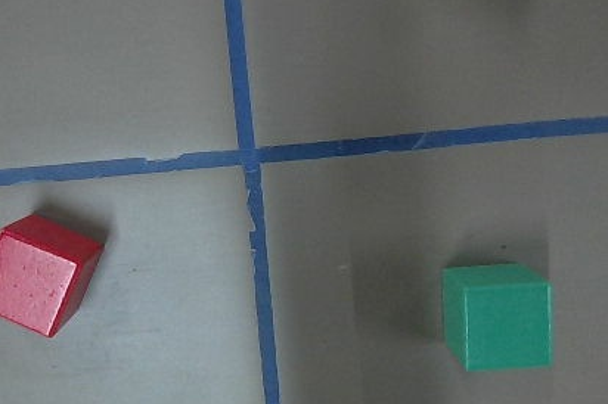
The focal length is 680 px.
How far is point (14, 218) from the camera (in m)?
0.422
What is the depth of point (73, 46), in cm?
40.3
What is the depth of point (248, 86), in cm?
40.6
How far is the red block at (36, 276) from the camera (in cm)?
41.1
